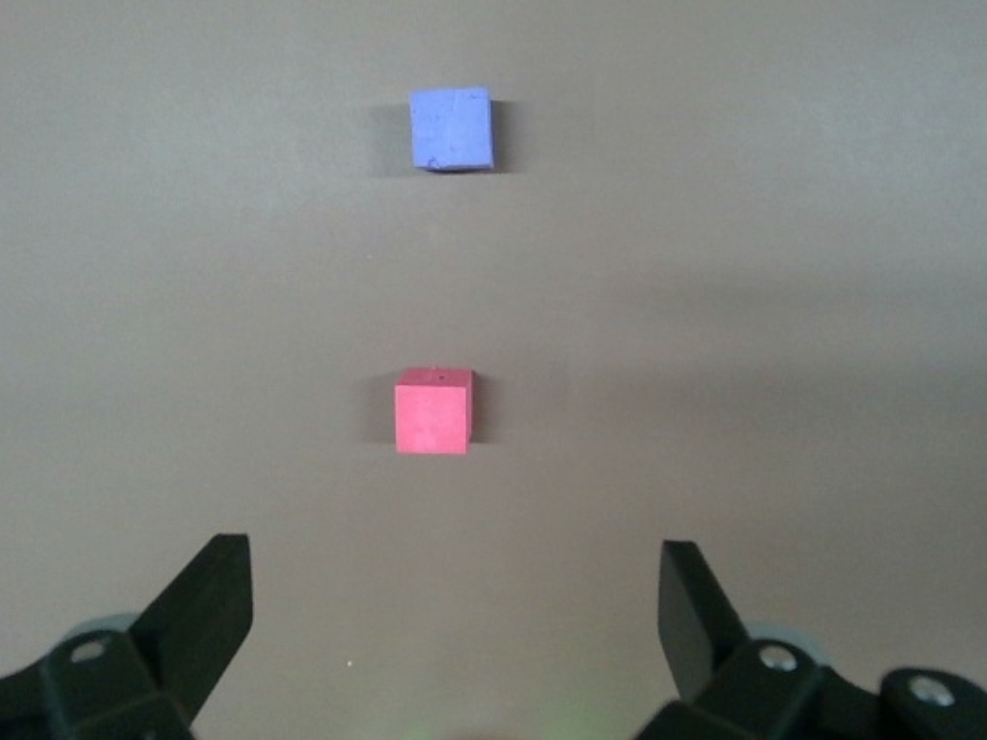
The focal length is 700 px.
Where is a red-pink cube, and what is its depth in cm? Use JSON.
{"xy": [432, 395], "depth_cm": 57.8}
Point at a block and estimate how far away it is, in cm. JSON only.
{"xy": [452, 138], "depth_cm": 54.9}
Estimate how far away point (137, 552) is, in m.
0.673
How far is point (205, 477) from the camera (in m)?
0.658
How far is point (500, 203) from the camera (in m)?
0.610
